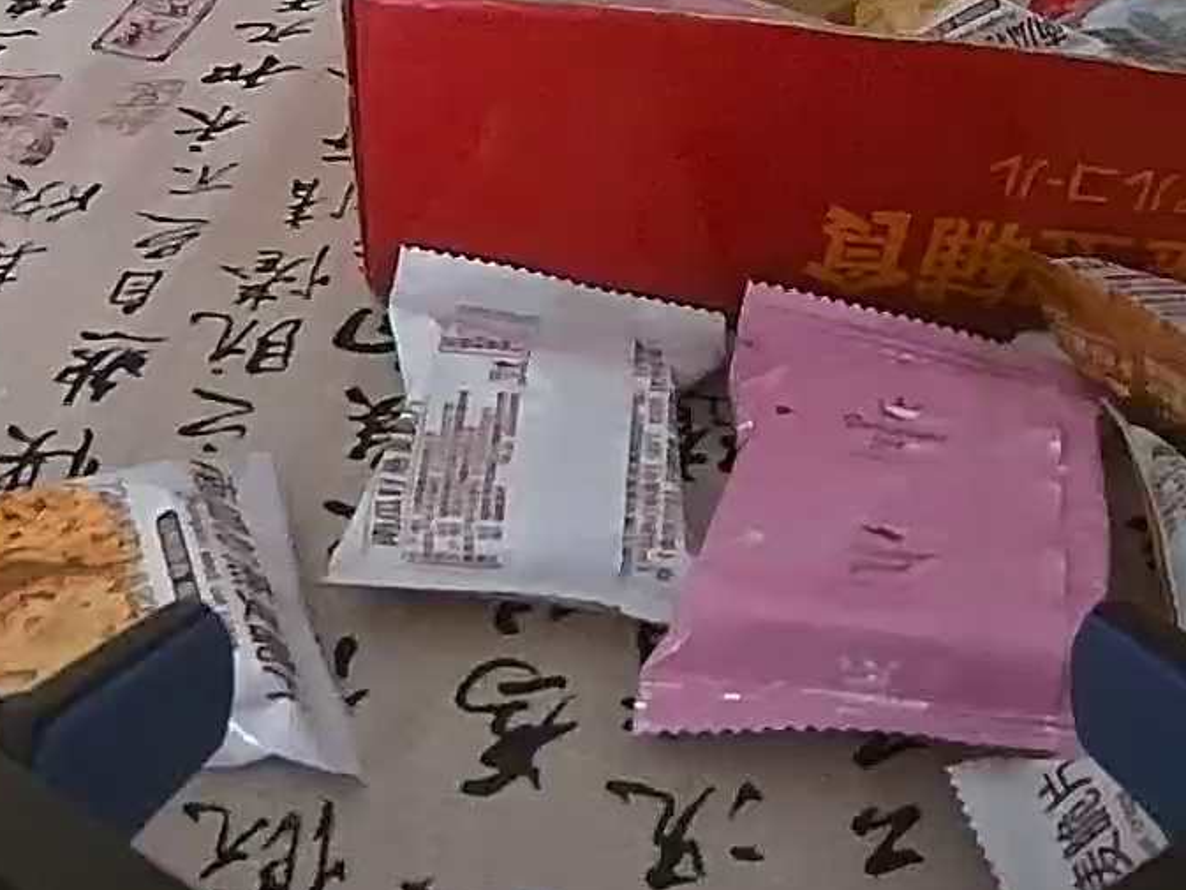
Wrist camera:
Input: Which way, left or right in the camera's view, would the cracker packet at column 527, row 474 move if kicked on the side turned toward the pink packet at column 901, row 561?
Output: left
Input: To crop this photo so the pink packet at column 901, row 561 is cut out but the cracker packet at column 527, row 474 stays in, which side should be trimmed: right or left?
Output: right
